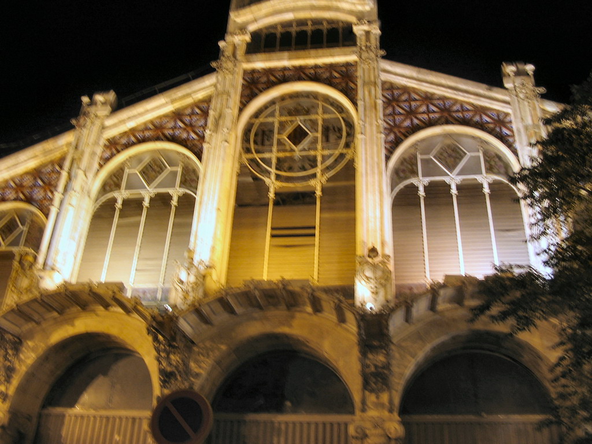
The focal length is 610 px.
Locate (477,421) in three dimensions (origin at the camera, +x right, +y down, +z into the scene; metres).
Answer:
(4.22, 4.62, 14.27)

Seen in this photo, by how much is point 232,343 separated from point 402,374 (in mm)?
4114

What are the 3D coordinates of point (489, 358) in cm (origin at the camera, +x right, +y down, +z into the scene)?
(483, 339, 1530)

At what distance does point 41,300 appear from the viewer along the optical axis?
15109 millimetres

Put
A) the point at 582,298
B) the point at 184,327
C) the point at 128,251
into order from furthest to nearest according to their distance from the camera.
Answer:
the point at 128,251, the point at 184,327, the point at 582,298

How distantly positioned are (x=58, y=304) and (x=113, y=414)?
308 centimetres

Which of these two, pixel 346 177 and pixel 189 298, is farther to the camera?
pixel 346 177

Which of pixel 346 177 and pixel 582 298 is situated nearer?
pixel 582 298

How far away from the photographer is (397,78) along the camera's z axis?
65.8ft

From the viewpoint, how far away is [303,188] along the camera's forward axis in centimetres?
1827

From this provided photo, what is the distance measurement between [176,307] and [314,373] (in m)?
3.83

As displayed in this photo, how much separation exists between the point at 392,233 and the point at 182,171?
6.92 meters

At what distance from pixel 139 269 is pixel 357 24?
10995 millimetres

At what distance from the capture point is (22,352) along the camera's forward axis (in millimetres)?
15656

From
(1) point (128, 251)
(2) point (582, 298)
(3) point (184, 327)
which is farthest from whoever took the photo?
(1) point (128, 251)

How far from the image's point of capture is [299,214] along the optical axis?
58.2 ft

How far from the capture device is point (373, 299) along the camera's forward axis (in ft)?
48.6

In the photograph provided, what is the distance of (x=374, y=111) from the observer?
18859 millimetres

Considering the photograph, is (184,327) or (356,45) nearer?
(184,327)

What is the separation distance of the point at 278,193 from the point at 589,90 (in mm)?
8896

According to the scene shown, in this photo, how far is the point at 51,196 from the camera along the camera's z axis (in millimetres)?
19406

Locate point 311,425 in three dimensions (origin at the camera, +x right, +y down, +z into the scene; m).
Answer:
(0.36, 4.82, 14.60)

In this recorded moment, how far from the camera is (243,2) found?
22.8 m
